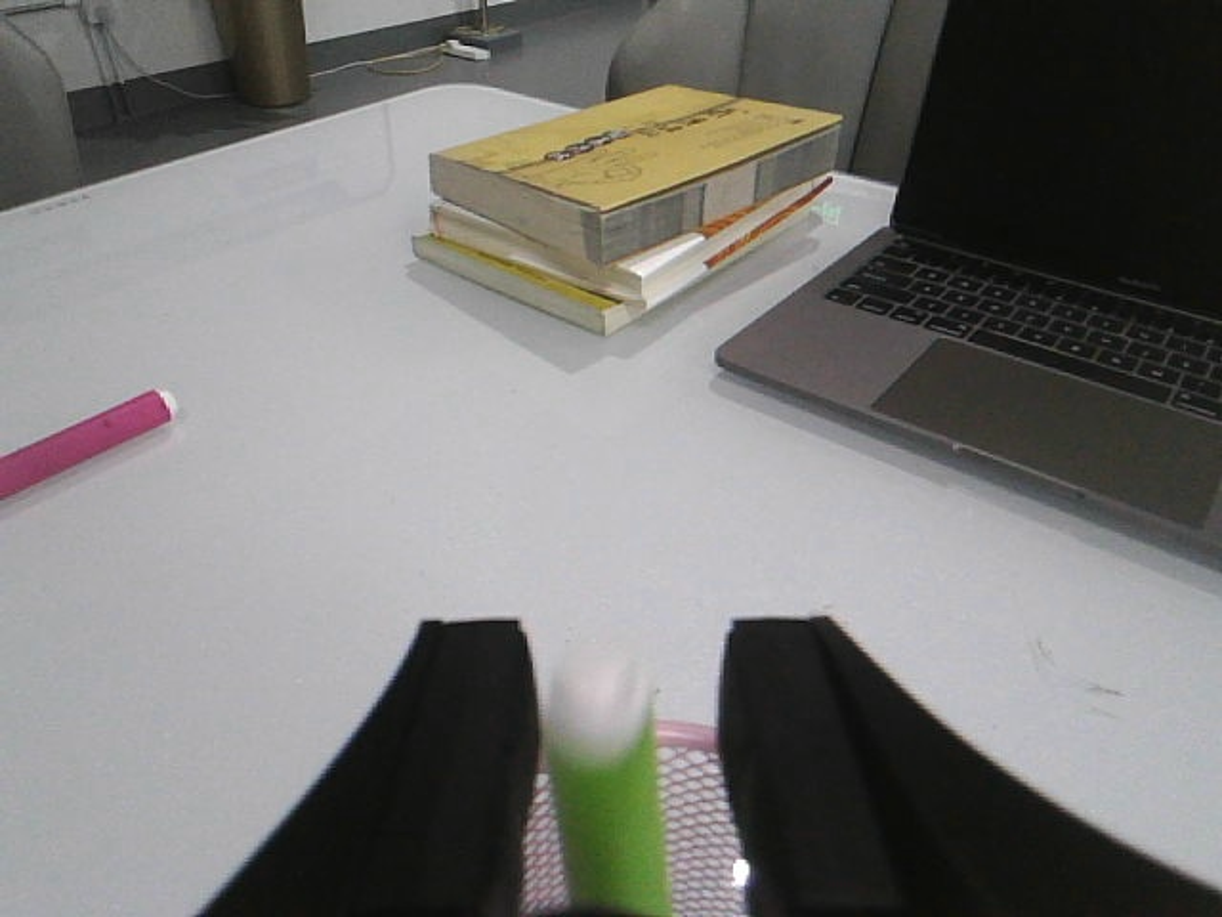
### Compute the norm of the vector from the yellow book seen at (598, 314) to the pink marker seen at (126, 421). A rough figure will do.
23 centimetres or so.

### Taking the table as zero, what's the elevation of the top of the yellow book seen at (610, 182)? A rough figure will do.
It reaches 7 centimetres.

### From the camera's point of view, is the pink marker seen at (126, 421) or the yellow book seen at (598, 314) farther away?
My answer is the yellow book.

